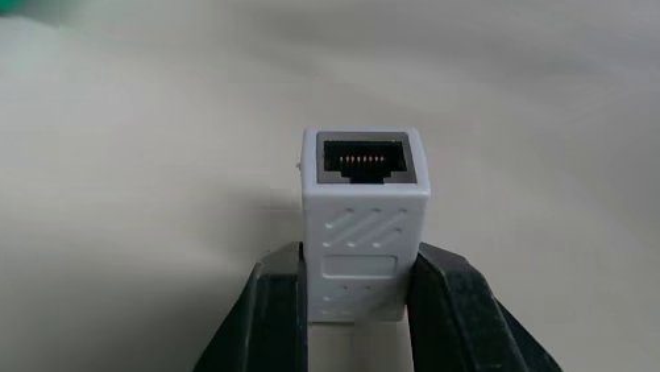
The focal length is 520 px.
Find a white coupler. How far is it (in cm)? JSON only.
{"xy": [365, 211], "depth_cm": 8.2}
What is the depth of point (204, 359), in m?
0.066
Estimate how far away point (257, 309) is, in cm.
7.3
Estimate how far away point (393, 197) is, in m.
0.079
